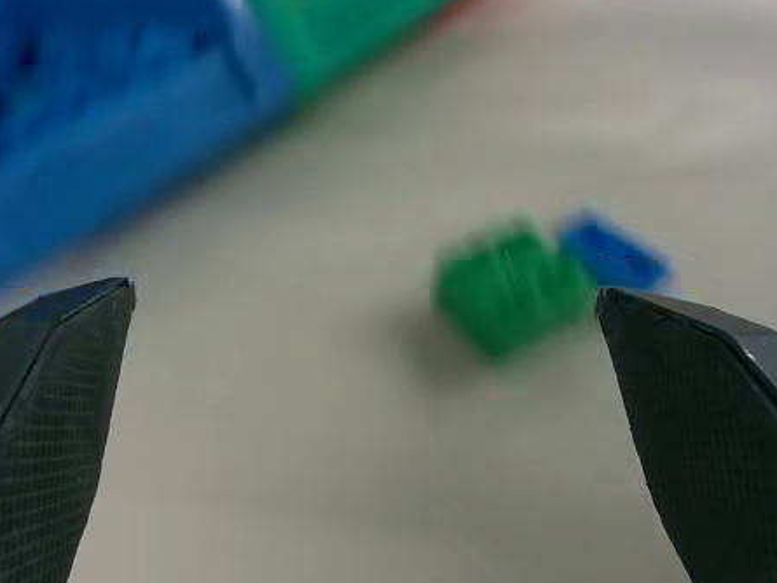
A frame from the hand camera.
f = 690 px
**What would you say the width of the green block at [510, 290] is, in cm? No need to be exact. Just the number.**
4

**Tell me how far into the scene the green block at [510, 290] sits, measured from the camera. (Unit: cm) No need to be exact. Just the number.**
18

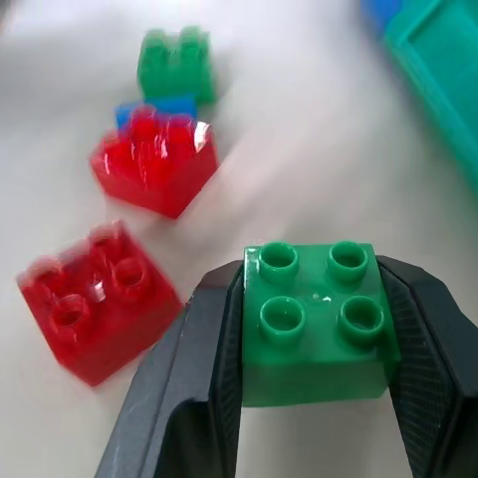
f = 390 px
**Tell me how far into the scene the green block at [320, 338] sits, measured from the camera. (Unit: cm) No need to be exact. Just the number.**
8

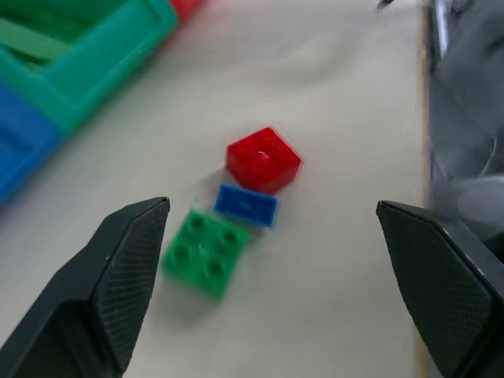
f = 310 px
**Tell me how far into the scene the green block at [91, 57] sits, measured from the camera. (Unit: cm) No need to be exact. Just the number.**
18

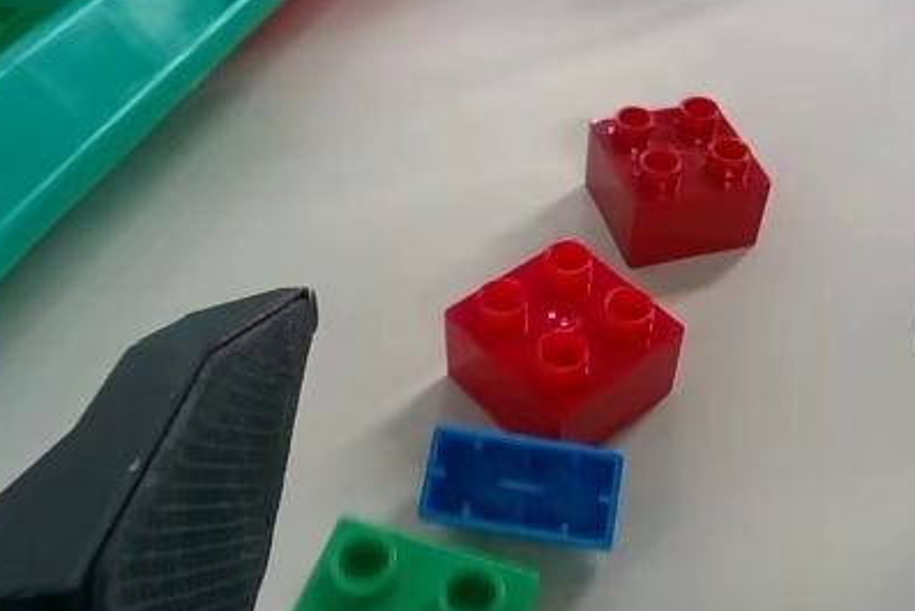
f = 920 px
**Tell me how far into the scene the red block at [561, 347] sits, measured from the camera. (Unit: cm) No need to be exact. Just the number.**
16

